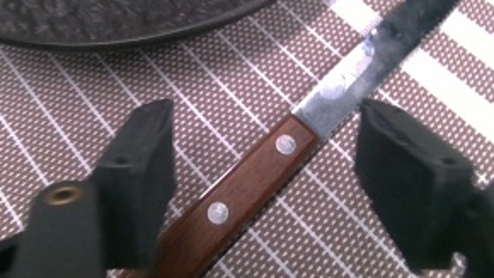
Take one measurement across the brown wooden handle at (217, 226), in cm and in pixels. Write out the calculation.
True size: about 1.5 cm
Edges: (196, 203), (231, 240)
Size in the image = sqrt((231 - 196)^2 + (240 - 203)^2) = 51 px
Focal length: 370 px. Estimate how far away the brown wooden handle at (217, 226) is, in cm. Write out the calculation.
Depth = focal length * true size / size in the image = 370 * 1.5 / 51 = 10.9 cm
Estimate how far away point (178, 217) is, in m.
0.113
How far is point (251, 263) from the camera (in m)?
0.110
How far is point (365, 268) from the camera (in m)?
0.109
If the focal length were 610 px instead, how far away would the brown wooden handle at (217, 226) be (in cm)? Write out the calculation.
Depth = focal length * true size / size in the image = 610 * 1.5 / 51 = 17.9 cm
